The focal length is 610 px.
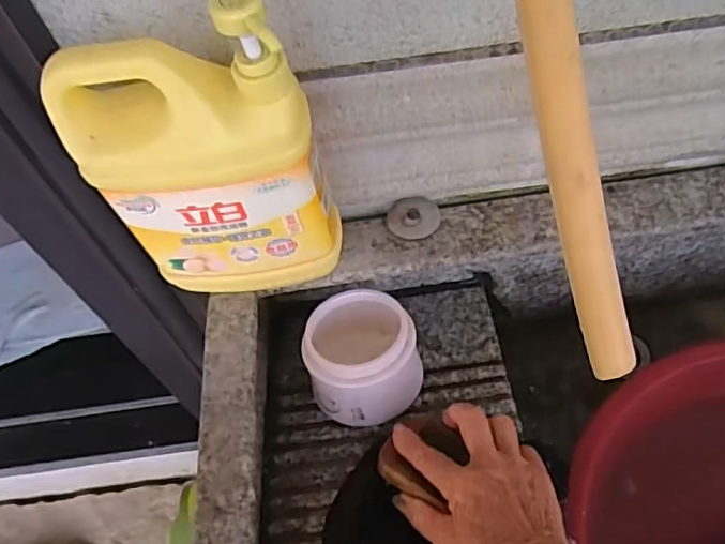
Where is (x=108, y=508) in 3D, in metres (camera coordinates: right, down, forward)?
(-0.437, 0.408, 1.092)

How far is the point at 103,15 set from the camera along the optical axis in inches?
15.77

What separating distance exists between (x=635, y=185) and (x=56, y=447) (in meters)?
1.00

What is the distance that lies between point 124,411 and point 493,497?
80.1 cm

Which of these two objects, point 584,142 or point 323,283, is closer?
point 584,142

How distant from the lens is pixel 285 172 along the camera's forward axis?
400mm

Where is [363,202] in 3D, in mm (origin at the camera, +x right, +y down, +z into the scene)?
(1, -61, 545)

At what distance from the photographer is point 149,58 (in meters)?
0.36

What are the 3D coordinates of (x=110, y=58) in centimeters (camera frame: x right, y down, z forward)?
(-14.2, -12.1, 35.9)

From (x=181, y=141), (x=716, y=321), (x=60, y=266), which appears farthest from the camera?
(x=716, y=321)

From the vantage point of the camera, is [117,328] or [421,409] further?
[117,328]

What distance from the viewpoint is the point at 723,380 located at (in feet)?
1.68

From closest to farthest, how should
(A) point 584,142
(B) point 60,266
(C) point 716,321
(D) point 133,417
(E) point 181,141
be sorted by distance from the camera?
(A) point 584,142, (E) point 181,141, (B) point 60,266, (C) point 716,321, (D) point 133,417

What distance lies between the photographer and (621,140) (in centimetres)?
49.3

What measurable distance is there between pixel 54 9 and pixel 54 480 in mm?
935

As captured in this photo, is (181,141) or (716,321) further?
(716,321)

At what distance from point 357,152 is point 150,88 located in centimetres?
17.8

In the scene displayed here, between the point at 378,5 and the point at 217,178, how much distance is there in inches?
6.10

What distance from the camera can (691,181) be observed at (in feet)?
1.73

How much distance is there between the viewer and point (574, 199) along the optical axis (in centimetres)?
26.0

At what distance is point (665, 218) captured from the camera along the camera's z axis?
507 millimetres

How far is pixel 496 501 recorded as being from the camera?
0.40 metres

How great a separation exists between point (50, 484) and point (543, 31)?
1152 millimetres
